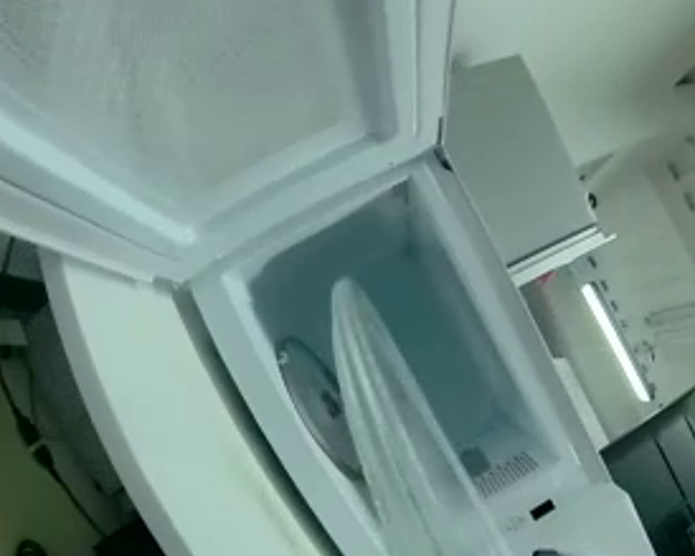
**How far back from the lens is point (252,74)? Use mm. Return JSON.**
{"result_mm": 199}

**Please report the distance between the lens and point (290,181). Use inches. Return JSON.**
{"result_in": 11.1}

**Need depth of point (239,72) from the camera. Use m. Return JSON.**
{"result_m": 0.194}

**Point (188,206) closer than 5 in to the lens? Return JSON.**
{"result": false}

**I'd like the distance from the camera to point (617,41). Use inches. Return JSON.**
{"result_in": 40.2}

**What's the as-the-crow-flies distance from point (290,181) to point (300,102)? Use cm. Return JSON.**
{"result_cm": 6.4}

